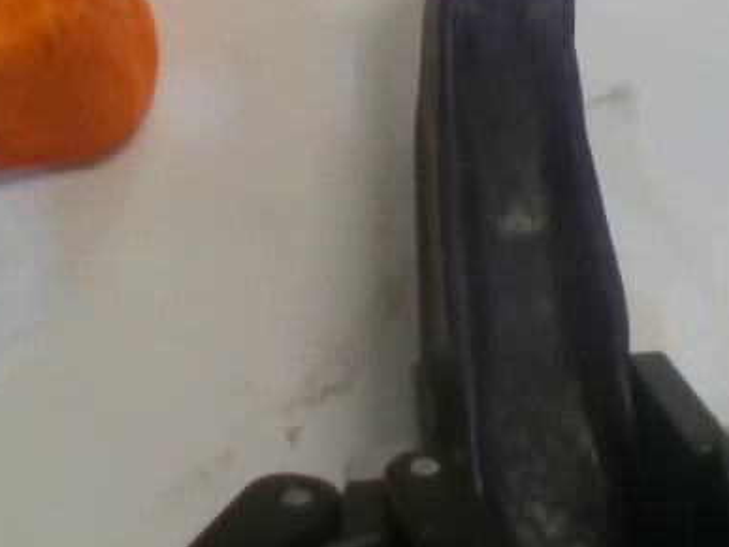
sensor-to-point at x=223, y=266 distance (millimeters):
268
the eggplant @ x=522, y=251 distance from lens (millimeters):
178
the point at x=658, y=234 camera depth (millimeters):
272
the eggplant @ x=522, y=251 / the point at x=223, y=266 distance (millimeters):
107
